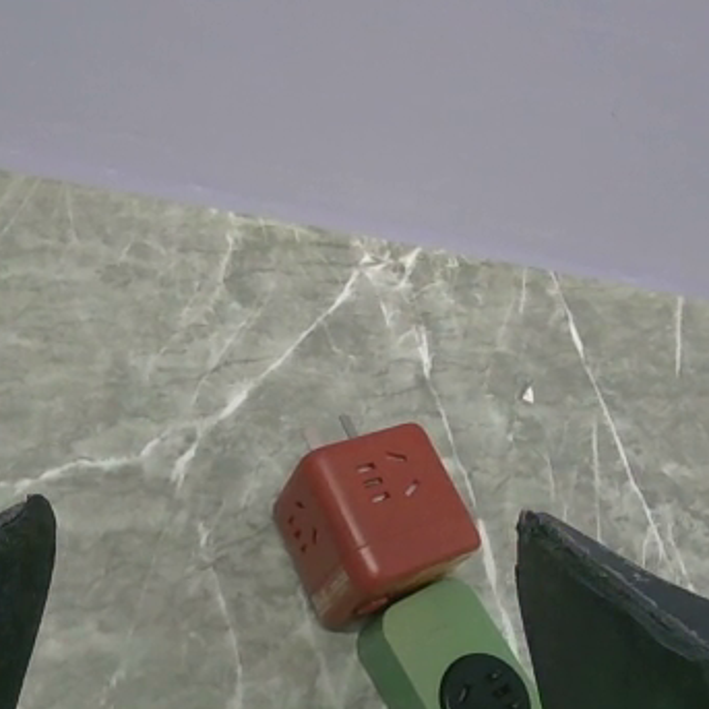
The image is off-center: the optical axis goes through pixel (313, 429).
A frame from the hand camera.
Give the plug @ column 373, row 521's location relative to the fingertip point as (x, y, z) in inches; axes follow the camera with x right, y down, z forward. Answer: (1.1, 0.6, 5.8)
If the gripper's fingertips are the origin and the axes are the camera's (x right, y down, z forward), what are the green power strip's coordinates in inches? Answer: (1.7, 2.5, 6.2)
